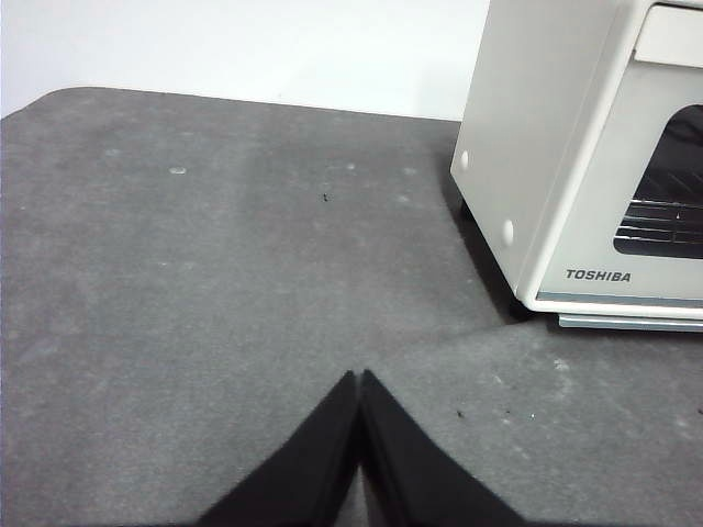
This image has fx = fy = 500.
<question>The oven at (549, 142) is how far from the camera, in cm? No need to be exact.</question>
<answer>28 centimetres</answer>
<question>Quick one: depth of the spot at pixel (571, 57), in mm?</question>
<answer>261 millimetres</answer>
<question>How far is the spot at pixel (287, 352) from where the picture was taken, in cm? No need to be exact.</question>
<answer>29 centimetres</answer>
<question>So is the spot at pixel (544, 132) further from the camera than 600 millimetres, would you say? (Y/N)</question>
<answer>N</answer>
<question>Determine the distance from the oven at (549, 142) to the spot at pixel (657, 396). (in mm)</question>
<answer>164 millimetres</answer>
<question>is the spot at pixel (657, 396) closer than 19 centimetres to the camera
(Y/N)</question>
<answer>N</answer>
